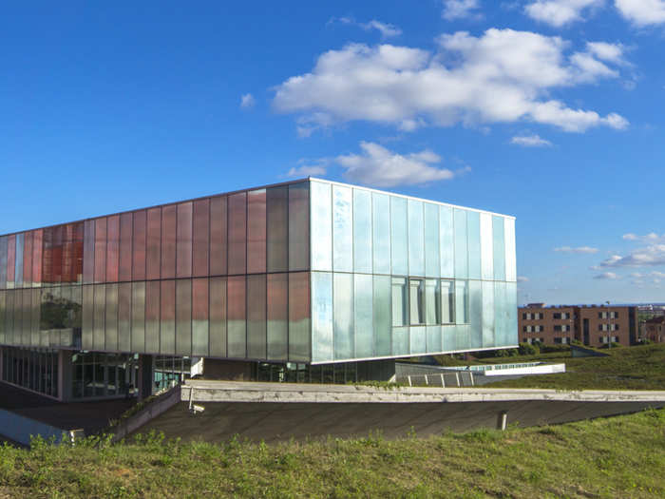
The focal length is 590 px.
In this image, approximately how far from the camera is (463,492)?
43.1ft

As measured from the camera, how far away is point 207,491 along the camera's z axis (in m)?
11.4

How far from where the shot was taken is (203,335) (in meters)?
26.2

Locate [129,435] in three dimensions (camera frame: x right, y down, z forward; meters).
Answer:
(-6.04, 5.54, 17.50)

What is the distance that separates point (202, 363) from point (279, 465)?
15618 millimetres

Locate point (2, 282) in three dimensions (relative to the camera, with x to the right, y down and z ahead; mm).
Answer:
(-23792, 2396, 42375)

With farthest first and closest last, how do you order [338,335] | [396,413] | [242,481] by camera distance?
[338,335] → [396,413] → [242,481]

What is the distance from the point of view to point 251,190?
2447 centimetres

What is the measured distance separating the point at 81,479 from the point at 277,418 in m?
7.45

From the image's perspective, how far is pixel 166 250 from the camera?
28188mm

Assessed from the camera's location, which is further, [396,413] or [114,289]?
[114,289]

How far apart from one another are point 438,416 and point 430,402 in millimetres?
1209

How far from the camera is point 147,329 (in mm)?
29031

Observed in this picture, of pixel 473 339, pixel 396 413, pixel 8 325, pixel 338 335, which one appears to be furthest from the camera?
pixel 8 325

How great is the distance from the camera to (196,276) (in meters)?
26.7

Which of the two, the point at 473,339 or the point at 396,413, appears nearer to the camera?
the point at 396,413

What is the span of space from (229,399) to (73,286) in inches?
855

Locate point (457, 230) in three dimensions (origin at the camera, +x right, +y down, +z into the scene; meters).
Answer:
(6.18, -0.94, 29.09)

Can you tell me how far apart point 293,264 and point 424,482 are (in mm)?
11389

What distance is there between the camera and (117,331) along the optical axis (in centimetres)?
3077

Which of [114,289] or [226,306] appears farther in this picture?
[114,289]

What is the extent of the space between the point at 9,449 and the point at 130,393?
92.2ft

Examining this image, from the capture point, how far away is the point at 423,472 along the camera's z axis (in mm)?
14117
